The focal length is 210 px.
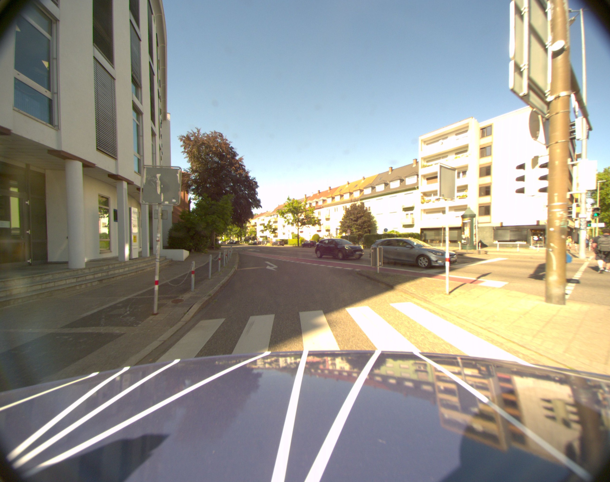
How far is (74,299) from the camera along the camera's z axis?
5.75 meters

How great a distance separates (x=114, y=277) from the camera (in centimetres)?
788

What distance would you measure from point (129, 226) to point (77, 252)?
10.5 ft

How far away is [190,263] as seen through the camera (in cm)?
1465

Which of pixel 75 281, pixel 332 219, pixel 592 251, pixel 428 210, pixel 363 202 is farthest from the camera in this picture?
pixel 332 219

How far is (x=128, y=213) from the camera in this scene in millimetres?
9812

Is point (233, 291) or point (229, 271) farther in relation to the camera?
point (229, 271)

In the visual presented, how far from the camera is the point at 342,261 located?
1467 cm

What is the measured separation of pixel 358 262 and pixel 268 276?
248 inches

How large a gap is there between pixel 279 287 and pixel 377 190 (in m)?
41.4

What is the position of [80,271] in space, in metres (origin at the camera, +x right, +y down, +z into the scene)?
(-7.37, 0.93, 7.00)

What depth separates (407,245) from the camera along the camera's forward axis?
38.5 feet

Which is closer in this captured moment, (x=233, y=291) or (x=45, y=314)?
(x=45, y=314)

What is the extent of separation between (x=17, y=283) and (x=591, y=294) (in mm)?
14915

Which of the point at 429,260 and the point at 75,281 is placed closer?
the point at 75,281

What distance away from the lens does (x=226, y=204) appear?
2277 cm

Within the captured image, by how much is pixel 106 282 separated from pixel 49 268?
10.5ft

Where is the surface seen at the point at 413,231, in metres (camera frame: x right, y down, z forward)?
(18.56, -2.10, 37.20)

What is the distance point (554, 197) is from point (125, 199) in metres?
13.9

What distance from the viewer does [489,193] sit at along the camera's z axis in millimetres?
34256

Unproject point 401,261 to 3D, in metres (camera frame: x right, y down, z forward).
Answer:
(4.81, 0.89, 10.86)

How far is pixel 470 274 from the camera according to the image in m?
8.72

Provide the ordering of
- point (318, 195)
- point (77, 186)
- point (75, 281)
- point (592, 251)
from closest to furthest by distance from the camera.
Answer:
point (75, 281) → point (77, 186) → point (592, 251) → point (318, 195)
